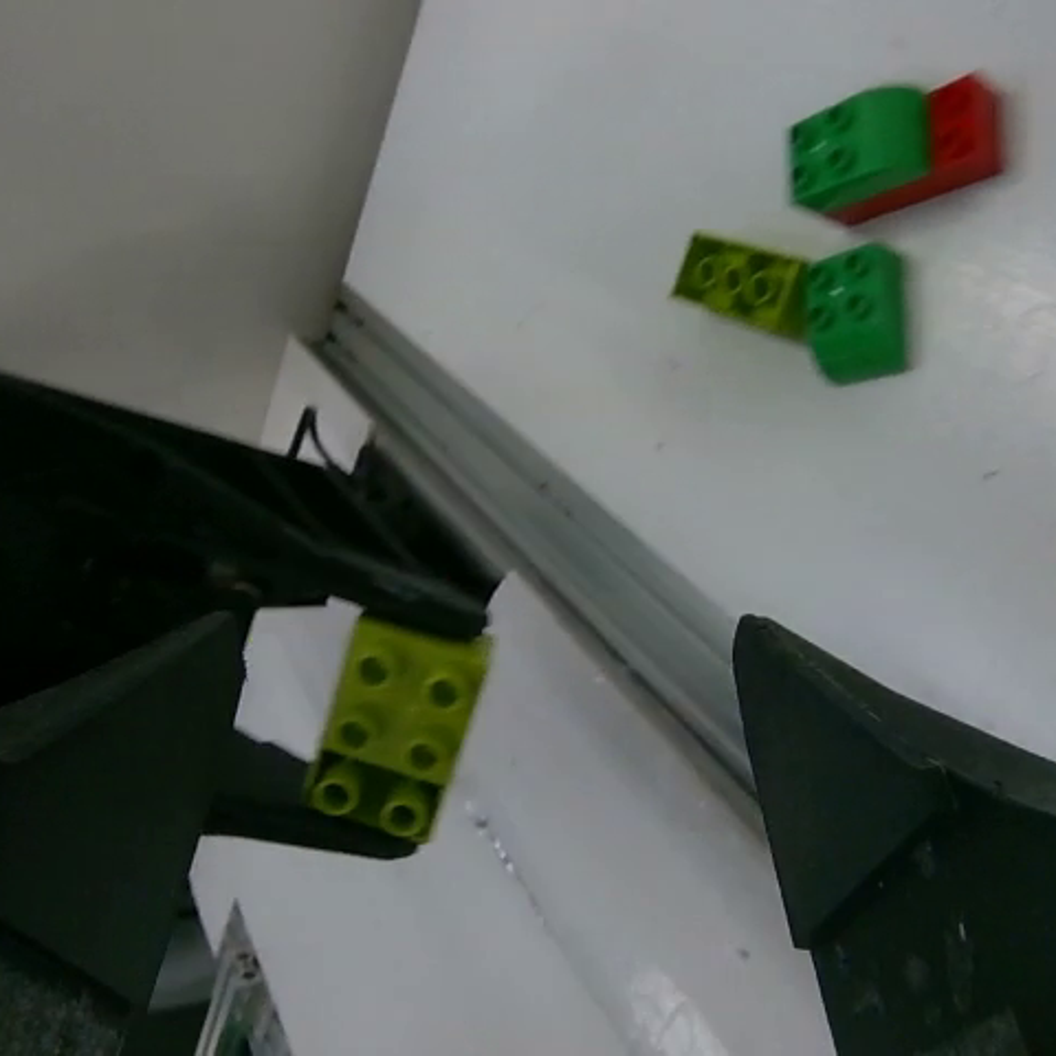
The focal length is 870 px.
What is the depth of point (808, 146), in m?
0.324
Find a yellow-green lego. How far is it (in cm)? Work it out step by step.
Location: (746, 284)
Opposite edges: (736, 318), (756, 248)
Apparent span = √((756 − 736)² + (318 − 248)²) = 73 px
Actual span ≈ 3.0 cm
Depth = focal length × actual span / apparent span = 870 × 3.0 / 73 = 35.8 cm
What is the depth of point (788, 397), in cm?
37.2
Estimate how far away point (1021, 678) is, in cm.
29.1
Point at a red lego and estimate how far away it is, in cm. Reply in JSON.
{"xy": [966, 115], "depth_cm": 29.7}
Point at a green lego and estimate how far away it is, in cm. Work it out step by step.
Location: (859, 284)
Opposite edges: (853, 250), (859, 379)
Apparent span = √((859 − 853)² + (379 − 250)²) = 129 px
Actual span ≈ 4.9 cm
Depth = focal length × actual span / apparent span = 870 × 4.9 / 129 = 33.0 cm
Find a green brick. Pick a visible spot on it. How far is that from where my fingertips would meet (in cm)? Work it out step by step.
Where the fingertips would meet: at (484, 632), depth ≈ 14.9 cm
Green brick: at (859, 148), depth ≈ 30.9 cm
Ahead = object depth − fingertip depth = 30.9 − 14.9 = 16.0 cm
Right of the fingertips ≈ 12.8 cm
Down from the fingertips ≈ -15.4 cm
Total distance = √(ahead² + right² + down²) = √(16.0² + 12.8² + (-15.4)²) = 25.6 cm
